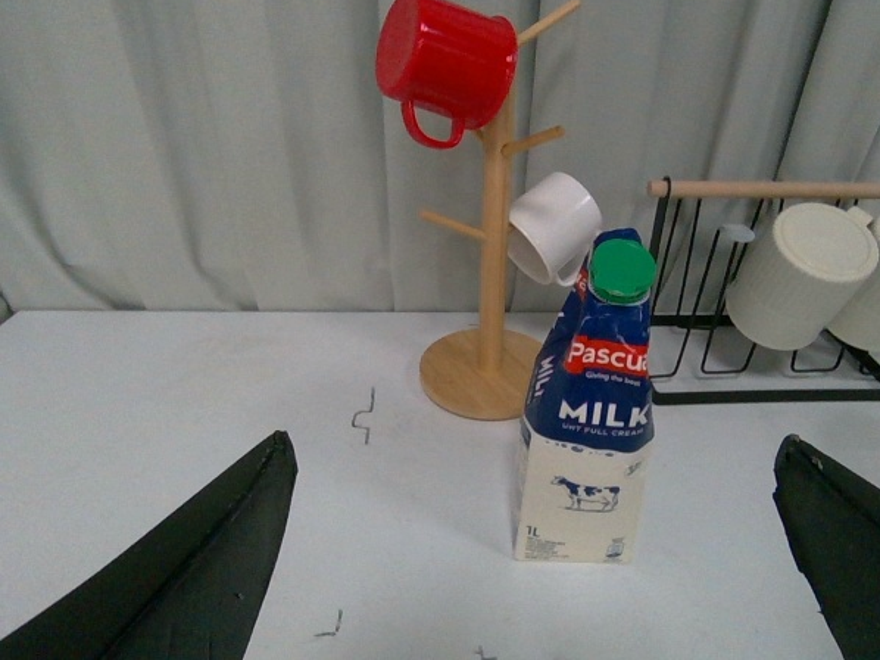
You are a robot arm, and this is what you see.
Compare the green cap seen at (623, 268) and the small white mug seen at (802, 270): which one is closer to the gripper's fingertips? The green cap
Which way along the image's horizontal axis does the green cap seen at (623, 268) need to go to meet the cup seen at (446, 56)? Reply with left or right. Left
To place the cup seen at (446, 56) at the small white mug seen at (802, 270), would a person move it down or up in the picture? Down
